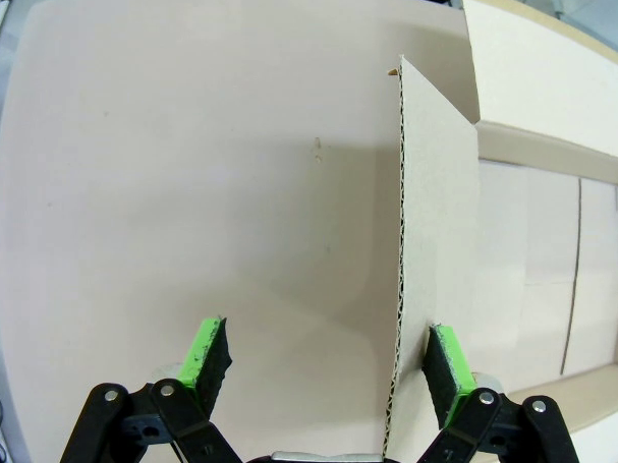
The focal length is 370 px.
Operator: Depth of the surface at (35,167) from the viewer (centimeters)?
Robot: Depth: 27.6 centimeters.
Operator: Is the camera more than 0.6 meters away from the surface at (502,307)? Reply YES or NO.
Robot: NO
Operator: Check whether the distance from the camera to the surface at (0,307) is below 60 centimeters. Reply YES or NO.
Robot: YES
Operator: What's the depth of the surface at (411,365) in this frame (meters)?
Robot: That's 0.140 meters.
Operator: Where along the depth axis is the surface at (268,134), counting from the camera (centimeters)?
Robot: 30.6 centimeters from the camera.
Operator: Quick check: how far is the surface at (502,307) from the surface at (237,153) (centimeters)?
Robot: My estimate is 29.0 centimeters.
